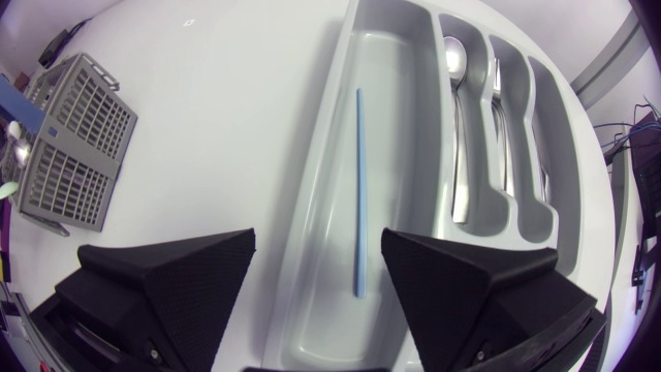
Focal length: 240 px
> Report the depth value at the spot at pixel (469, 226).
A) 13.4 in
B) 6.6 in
B) 6.6 in
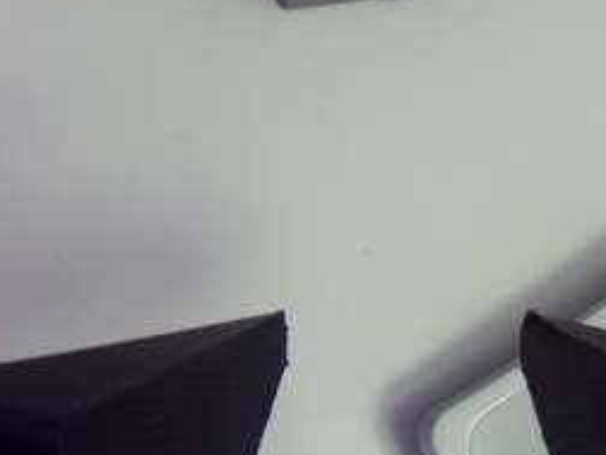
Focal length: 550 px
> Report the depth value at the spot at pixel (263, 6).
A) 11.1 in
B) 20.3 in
A) 11.1 in
